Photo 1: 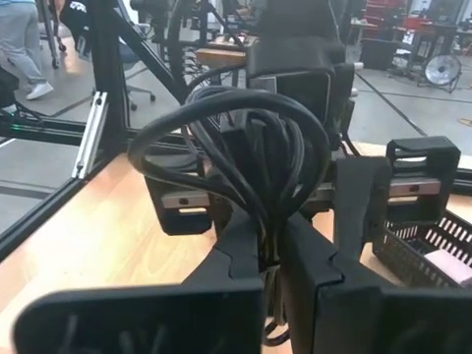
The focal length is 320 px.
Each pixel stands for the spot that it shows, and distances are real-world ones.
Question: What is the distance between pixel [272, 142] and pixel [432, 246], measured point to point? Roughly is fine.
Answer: 0.40 meters

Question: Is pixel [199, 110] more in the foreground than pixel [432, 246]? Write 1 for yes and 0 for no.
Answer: 1

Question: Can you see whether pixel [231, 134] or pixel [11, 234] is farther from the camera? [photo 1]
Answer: Pixel [11, 234]

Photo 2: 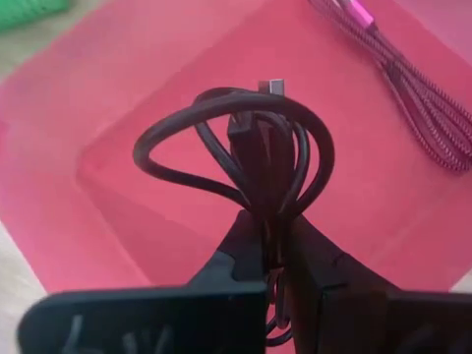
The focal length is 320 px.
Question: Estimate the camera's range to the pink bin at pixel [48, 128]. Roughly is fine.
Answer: 0.22 meters

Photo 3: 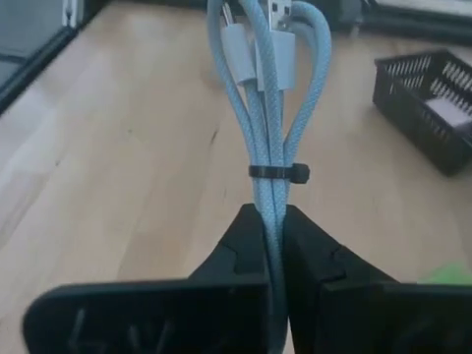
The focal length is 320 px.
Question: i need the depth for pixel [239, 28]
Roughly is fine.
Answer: 0.10 meters

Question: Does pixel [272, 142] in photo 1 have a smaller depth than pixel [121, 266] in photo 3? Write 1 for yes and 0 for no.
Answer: 1

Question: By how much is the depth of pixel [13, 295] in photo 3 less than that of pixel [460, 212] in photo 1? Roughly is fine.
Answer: 0.27 meters

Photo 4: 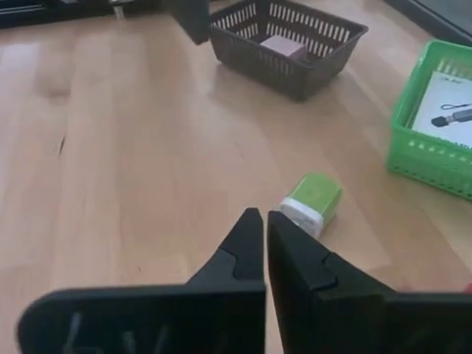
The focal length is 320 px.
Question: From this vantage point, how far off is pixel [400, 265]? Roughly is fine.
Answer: 0.23 meters

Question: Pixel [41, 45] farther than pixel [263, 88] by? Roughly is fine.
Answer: 0.08 meters

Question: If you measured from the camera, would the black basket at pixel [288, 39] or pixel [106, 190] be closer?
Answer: Pixel [106, 190]

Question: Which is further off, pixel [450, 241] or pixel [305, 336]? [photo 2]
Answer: Pixel [450, 241]

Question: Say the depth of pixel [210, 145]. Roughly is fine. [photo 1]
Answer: 0.10 meters

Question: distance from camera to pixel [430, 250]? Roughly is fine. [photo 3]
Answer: 0.27 meters

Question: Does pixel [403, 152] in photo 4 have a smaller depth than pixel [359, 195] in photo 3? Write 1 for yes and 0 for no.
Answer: 1

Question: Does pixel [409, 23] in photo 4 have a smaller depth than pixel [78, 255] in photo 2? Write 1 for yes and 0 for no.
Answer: 0

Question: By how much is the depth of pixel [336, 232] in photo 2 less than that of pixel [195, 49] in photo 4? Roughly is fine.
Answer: 0.24 meters

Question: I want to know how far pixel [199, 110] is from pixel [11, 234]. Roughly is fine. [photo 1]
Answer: 0.39 meters

